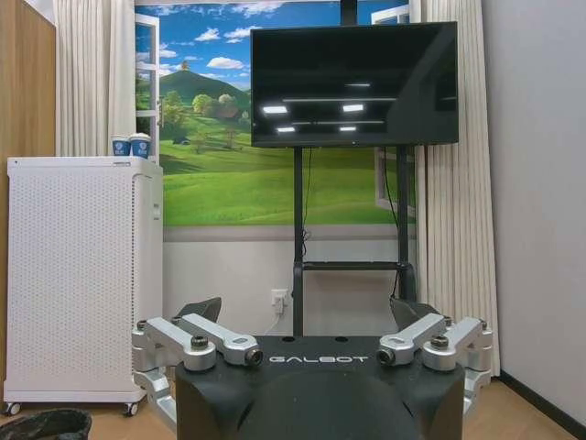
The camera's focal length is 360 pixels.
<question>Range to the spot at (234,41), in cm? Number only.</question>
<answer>193.5</answer>
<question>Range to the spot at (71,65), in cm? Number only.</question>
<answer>180.9</answer>
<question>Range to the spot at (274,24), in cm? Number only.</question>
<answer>192.5</answer>
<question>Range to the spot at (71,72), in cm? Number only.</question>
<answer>180.9</answer>
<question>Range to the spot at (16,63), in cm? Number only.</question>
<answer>155.1</answer>
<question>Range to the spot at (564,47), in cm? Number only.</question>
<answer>133.0</answer>
